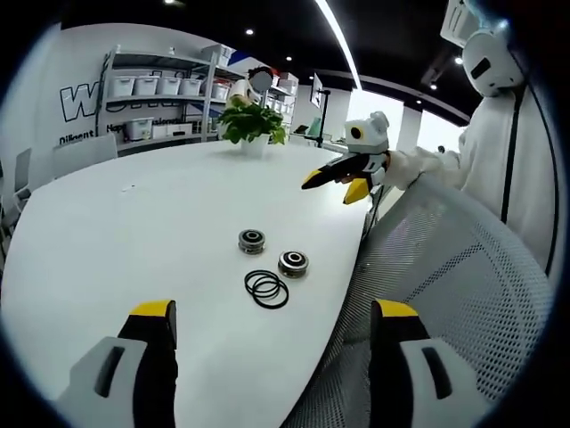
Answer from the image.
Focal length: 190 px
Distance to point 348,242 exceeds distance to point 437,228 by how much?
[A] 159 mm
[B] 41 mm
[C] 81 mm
[A] 159 mm
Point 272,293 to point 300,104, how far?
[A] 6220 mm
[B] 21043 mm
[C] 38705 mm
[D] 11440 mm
[A] 6220 mm
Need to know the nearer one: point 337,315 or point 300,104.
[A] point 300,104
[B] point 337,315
[B] point 337,315
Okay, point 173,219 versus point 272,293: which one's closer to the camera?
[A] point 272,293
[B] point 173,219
[A] point 272,293
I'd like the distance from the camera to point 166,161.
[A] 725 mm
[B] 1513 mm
[A] 725 mm
